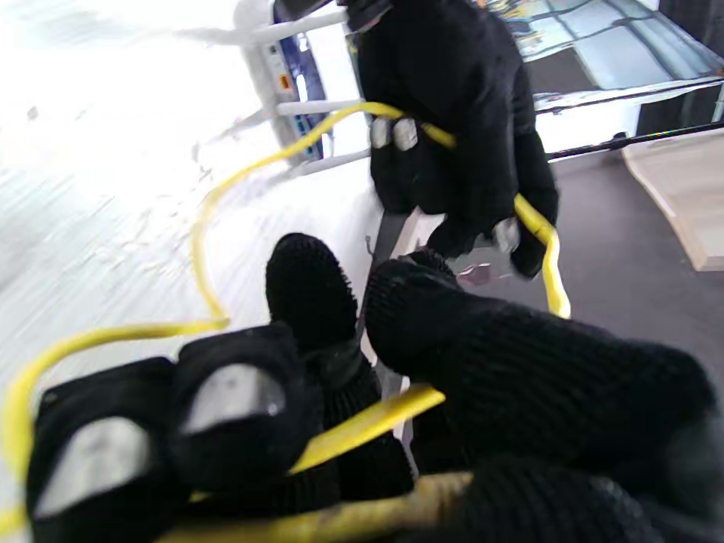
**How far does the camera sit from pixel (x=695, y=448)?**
47 millimeters

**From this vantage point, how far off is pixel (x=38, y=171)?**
222 millimeters

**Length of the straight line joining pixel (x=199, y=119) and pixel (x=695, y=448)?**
384 millimeters

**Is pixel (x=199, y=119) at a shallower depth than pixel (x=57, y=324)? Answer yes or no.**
no

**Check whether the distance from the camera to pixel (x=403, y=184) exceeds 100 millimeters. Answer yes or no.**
yes

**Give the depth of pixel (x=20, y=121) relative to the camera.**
215 millimeters

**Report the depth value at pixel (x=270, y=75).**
480 millimeters

